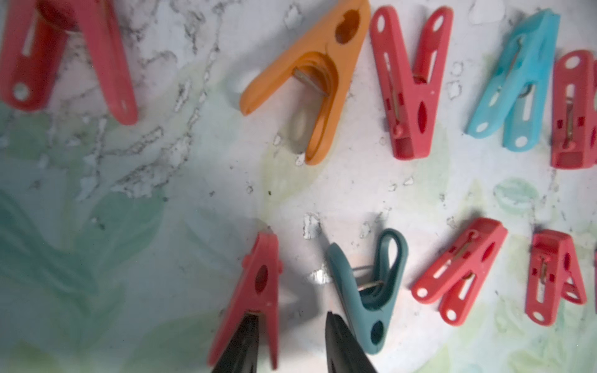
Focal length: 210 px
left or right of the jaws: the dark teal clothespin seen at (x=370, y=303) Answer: right
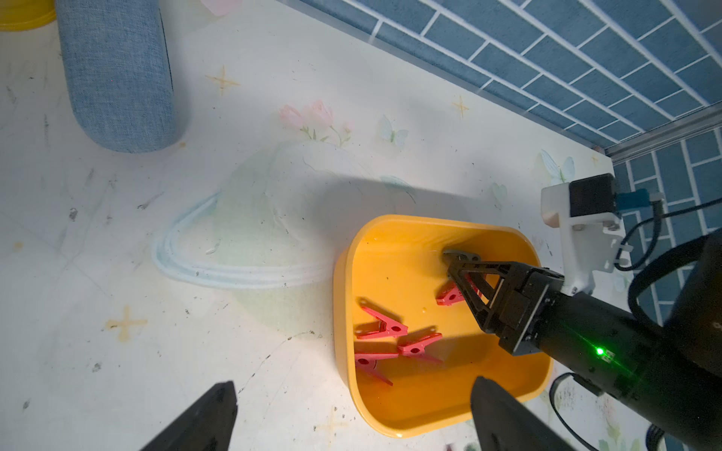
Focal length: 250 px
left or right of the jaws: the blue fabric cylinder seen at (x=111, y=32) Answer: left
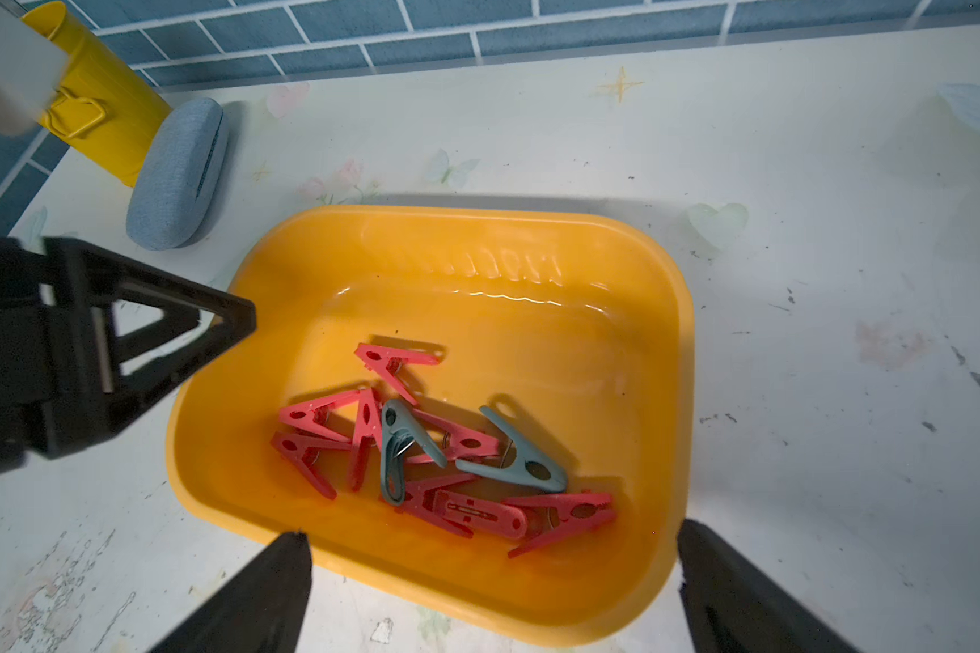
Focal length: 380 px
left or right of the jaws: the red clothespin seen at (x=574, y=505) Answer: right
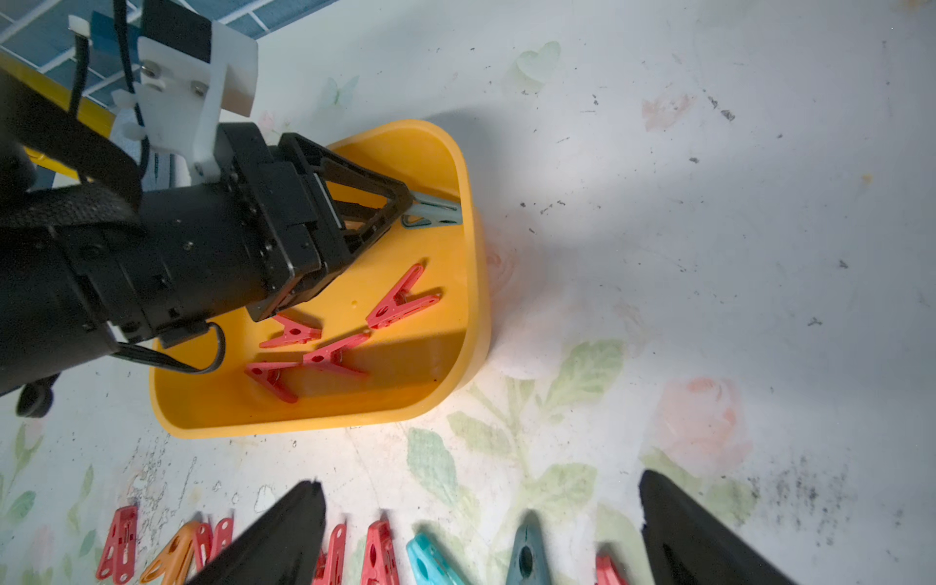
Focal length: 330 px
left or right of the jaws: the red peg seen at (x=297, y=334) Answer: left
